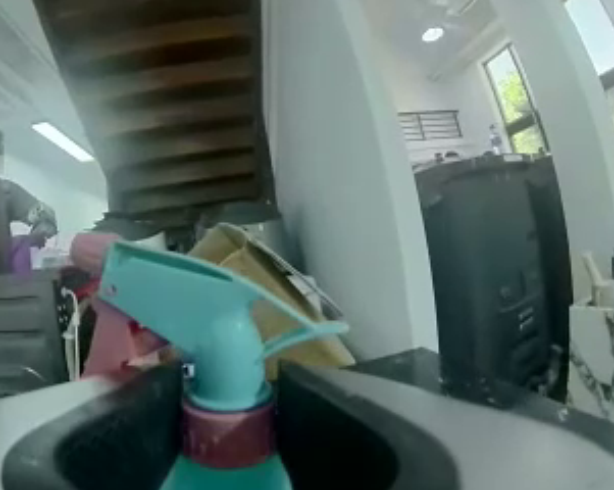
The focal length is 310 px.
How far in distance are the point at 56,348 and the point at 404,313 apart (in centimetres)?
98.8

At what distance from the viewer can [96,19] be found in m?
1.138

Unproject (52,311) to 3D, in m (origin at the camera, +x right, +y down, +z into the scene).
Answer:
(-0.629, 0.187, 0.606)

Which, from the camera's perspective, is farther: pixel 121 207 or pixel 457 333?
pixel 121 207

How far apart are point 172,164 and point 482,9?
615.5 centimetres

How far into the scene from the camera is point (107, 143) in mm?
1790

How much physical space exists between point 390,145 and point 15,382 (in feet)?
4.251

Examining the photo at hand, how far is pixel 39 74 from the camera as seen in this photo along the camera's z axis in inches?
60.71

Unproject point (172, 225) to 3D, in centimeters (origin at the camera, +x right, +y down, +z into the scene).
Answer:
(-109.4, -14.9, 234.9)

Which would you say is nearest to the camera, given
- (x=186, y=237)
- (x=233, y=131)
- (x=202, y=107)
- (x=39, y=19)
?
(x=39, y=19)

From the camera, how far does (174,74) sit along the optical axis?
1.579 m

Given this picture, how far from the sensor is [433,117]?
6.394 m

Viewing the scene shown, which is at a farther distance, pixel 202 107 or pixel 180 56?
pixel 202 107

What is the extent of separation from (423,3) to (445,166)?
553.0 cm

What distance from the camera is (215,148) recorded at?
2.072 metres

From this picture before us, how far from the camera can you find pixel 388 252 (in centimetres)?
99.9

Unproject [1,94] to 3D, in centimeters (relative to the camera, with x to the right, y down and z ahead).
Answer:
(-228.8, -113.7, 144.8)

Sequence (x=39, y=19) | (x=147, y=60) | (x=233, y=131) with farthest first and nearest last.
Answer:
(x=233, y=131), (x=147, y=60), (x=39, y=19)

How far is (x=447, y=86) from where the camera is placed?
632.5 centimetres

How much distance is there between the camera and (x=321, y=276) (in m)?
1.744

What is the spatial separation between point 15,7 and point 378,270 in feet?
7.144

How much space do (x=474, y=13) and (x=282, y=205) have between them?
5.629 meters

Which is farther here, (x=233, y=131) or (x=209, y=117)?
(x=233, y=131)
